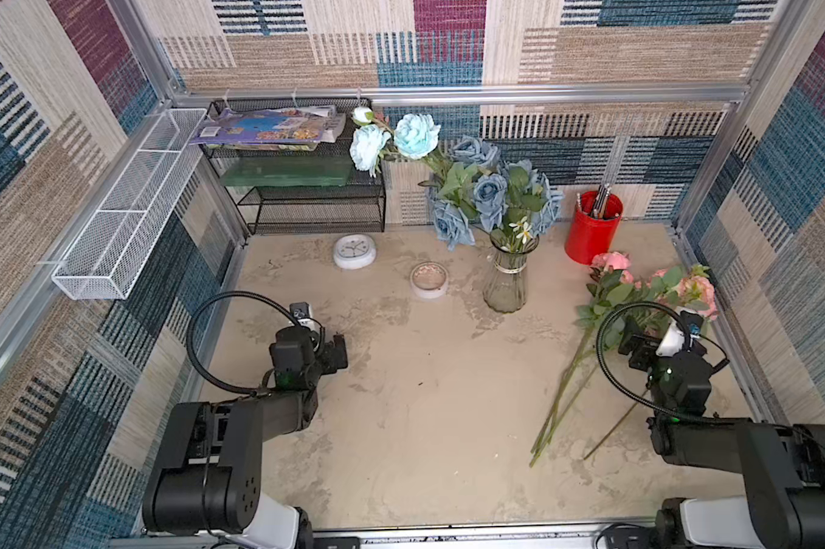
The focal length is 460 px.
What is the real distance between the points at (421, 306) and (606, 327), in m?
0.466
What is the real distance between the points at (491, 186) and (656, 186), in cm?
59.2
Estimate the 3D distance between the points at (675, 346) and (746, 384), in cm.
34.6
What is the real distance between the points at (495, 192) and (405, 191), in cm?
43.0
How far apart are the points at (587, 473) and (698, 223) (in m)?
0.736
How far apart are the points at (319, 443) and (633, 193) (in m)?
0.959
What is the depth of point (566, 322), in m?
1.043
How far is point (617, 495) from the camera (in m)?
0.816
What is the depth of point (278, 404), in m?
0.620
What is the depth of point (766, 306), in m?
0.960
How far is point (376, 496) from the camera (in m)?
0.817
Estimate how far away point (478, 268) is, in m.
1.136
